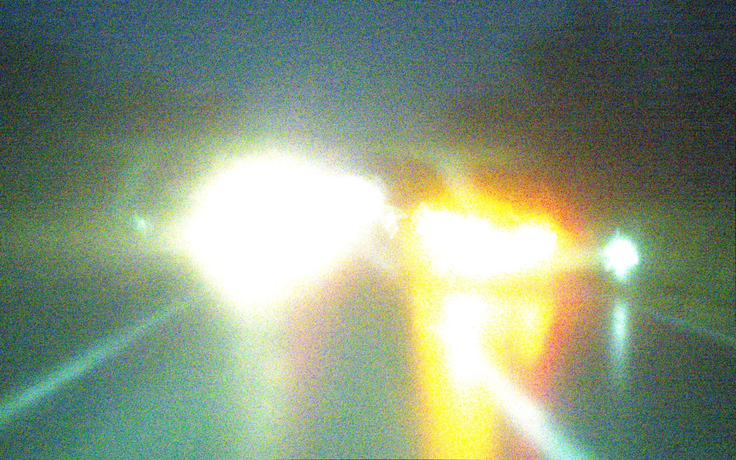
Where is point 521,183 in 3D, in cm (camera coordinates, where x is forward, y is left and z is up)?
(2481, -295, 78)

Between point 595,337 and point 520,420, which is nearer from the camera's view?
point 520,420

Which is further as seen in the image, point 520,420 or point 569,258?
point 569,258

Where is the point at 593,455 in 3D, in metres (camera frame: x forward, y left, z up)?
(7.84, -1.36, -1.37)

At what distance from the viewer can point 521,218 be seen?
979 inches

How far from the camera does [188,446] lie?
8310 mm

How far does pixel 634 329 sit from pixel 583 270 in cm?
270

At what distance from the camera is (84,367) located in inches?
486

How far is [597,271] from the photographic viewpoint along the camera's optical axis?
27.0 metres

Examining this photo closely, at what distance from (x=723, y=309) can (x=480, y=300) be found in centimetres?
509

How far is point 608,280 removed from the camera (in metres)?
26.9

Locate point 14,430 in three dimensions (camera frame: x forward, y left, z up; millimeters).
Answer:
(9083, 2430, -1408)

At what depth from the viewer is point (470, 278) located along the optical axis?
2491cm

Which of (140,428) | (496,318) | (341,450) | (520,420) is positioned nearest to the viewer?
(341,450)

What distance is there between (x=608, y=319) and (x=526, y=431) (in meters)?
18.2

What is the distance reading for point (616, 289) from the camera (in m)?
26.7

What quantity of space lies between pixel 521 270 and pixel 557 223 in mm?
1119

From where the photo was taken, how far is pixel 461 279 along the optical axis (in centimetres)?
2493

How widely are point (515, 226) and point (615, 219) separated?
3.05 meters

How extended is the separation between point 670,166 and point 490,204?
66.1 feet

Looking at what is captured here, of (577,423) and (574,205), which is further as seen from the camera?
(574,205)

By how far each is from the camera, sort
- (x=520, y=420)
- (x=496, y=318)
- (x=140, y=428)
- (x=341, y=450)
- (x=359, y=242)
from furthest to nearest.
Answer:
(x=359, y=242)
(x=496, y=318)
(x=520, y=420)
(x=140, y=428)
(x=341, y=450)

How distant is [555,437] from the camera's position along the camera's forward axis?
29.1 feet
